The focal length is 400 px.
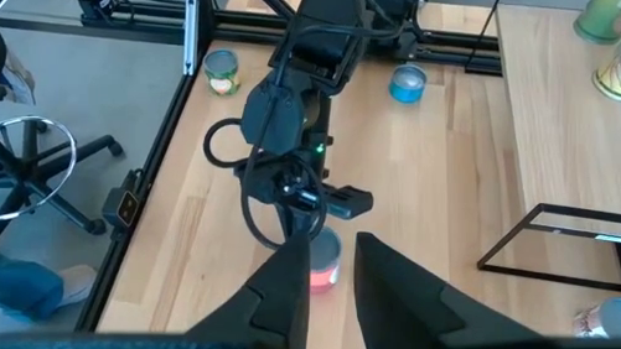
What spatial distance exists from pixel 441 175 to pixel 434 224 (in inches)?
3.72

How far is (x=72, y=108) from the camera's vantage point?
173.7 cm

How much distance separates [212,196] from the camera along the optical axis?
63.9 centimetres

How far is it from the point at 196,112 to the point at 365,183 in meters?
0.337

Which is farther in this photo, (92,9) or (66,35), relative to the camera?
(66,35)

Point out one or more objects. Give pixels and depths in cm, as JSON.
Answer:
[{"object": "table", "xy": [175, 238], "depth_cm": 59.7}]

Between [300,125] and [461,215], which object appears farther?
[461,215]

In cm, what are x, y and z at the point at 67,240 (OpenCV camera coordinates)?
(-89.3, 24.3, 138.9)

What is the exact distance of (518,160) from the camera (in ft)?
1.681

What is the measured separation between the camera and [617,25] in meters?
0.610

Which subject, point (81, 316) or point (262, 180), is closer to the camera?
point (262, 180)

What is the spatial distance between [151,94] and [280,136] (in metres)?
1.610

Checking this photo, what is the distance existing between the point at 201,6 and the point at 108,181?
1033 millimetres

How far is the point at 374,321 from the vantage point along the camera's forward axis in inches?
3.37

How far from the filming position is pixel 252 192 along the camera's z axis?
0.434m

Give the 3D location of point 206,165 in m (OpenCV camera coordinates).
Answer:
(-0.179, -0.016, 0.670)

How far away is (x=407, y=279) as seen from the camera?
0.077 m

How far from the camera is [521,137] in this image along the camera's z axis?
530 mm
